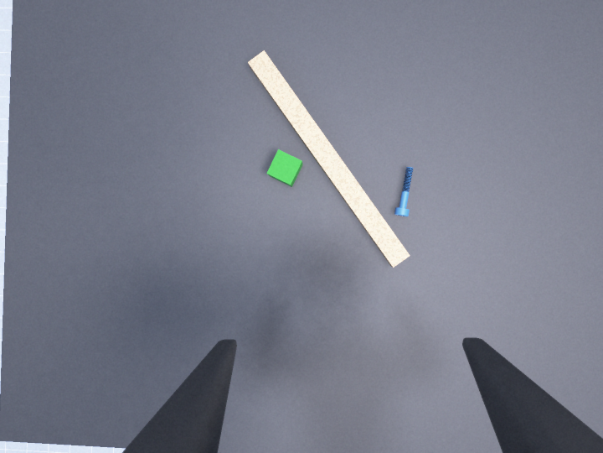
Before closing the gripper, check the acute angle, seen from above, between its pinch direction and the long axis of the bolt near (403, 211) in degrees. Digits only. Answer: 79
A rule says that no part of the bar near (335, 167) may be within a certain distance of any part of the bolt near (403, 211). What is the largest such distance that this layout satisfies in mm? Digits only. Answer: 9
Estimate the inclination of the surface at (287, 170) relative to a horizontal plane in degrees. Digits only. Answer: 0
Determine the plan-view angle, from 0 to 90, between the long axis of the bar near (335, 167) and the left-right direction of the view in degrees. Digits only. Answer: 55
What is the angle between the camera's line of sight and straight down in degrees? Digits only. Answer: 2
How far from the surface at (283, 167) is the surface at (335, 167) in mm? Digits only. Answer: 35
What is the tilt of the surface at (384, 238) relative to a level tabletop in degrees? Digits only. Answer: 0
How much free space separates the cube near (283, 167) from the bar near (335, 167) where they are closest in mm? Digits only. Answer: 9
